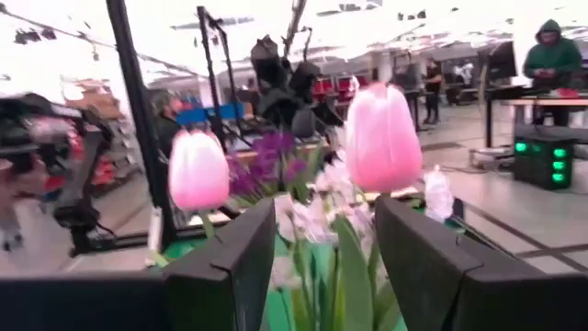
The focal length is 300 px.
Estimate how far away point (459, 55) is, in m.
5.151
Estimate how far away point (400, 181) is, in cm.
12.8
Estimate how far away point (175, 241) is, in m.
0.831
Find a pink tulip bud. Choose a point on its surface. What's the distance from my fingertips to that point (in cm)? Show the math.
Where the fingertips would meet: pixel (322, 214), depth ≈ 10.9 cm
Pink tulip bud: pixel (382, 146), depth ≈ 12.5 cm
Forward = object depth - fingertip depth = 12.5 - 10.9 = 1.6 cm
Right of the fingertips ≈ 2.7 cm
Down from the fingertips ≈ -2.6 cm
Distance = √(forward² + right² + down²) = √(1.6² + 2.7² + (-2.6)²) = 4.1 cm
